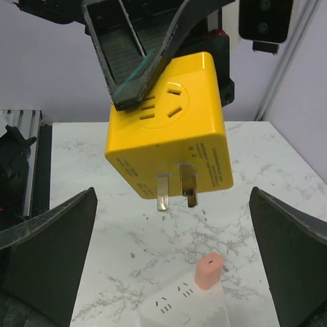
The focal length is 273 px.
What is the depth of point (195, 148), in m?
0.129
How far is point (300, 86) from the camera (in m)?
0.817
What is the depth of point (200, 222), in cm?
56.7
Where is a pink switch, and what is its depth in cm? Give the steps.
Position in the image: (209, 270)
Endpoints: (204, 289), (213, 251)
Size in pixels = √((213 - 204)² + (289 - 251)²) = 39 px
Physical size ≈ 5.8 cm
Depth = focal length × physical size / size in pixels = 273 × 5.8 / 39 = 40.6 cm
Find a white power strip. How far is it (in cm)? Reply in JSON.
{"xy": [181, 309], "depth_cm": 39.3}
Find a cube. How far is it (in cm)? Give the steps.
Position in the image: (170, 125)
Endpoints: (106, 143), (223, 123)
Size in pixels = √((223 - 106)² + (143 - 123)²) = 119 px
Physical size ≈ 5.7 cm
Depth = focal length × physical size / size in pixels = 273 × 5.7 / 119 = 13.1 cm
